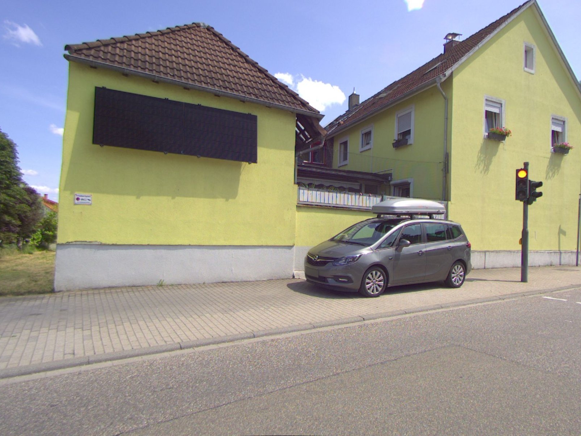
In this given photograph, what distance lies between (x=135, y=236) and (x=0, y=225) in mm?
33445

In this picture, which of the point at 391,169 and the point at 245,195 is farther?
the point at 391,169

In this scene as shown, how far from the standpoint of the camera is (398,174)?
14208 millimetres

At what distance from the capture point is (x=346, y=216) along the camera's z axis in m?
10.0

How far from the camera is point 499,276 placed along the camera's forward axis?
10415 mm

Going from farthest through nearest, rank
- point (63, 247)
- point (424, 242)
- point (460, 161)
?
point (460, 161) > point (424, 242) > point (63, 247)

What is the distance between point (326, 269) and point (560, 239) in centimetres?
1262

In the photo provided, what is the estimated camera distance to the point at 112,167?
288 inches

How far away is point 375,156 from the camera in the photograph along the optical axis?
624 inches

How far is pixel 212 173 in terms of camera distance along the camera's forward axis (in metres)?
8.22

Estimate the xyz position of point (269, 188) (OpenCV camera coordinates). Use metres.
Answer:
(-0.52, -0.72, 8.88)

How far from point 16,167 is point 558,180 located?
4059cm

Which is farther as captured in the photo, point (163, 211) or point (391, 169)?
point (391, 169)

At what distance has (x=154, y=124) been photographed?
7.47m

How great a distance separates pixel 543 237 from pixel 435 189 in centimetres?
562

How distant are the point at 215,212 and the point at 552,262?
44.0 feet

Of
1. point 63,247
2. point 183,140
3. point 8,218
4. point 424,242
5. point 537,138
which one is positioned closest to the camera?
point 63,247

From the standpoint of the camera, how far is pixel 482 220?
1260 cm

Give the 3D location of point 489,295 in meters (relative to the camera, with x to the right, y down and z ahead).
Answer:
(4.38, 1.64, 7.92)

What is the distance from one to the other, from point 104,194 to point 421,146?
1055 centimetres

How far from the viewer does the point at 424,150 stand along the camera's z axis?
12932 mm

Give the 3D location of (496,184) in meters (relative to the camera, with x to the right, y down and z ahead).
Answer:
(7.43, -1.14, 12.96)
